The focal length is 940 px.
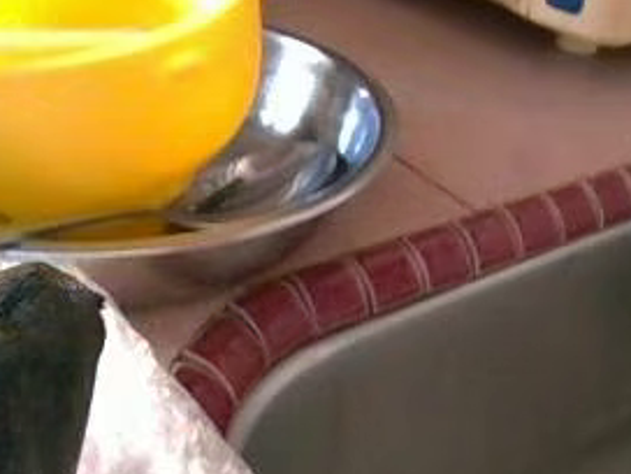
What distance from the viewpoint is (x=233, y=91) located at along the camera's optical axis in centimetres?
23.2

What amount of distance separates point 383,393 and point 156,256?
0.097m

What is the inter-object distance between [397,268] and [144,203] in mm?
76

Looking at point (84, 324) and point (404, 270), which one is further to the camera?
point (404, 270)

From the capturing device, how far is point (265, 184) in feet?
0.860

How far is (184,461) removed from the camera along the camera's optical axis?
14.0cm

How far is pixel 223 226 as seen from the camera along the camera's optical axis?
21.3cm

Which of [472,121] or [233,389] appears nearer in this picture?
[233,389]

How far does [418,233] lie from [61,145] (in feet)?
0.363

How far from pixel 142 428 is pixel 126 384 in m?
0.012

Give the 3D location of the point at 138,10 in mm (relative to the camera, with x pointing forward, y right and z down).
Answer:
(287, -54, -69)

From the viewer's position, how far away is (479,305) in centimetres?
28.3

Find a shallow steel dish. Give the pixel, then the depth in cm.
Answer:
(298,133), 28.5 cm

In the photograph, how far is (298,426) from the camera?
0.255 metres

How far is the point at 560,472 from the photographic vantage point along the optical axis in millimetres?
362

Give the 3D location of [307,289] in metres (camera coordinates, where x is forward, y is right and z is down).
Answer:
(0.249, -0.002, 0.014)

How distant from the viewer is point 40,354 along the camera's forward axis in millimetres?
80
